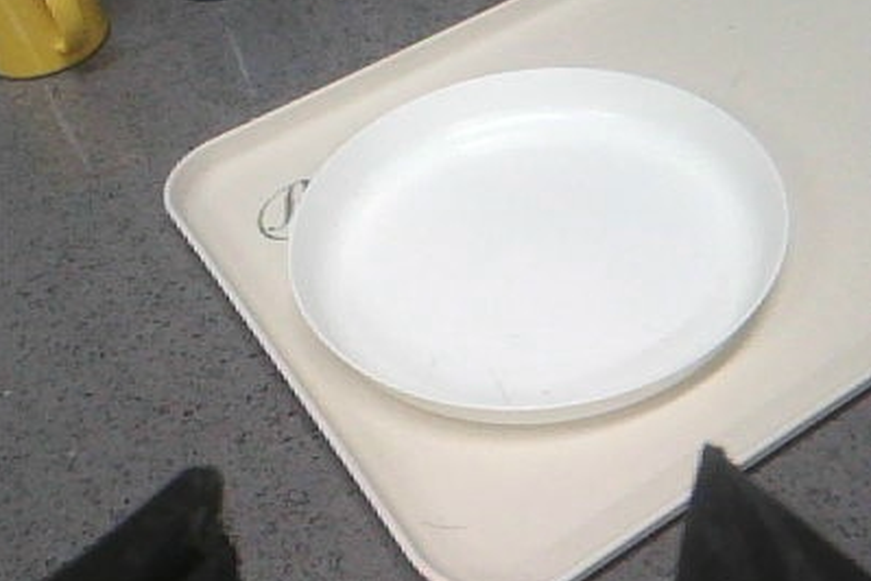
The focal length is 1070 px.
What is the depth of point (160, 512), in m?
0.098
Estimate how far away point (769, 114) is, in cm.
44.5
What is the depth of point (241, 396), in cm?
38.0
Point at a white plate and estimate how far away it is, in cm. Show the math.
Pixel: (533, 245)
Opposite edges: (289, 246), (784, 246)
Apparent size = 784 - 289 = 495 px
True size ≈ 17.9 cm
Depth = focal length · true size / apparent size = 1070 · 17.9 / 495 = 38.7 cm
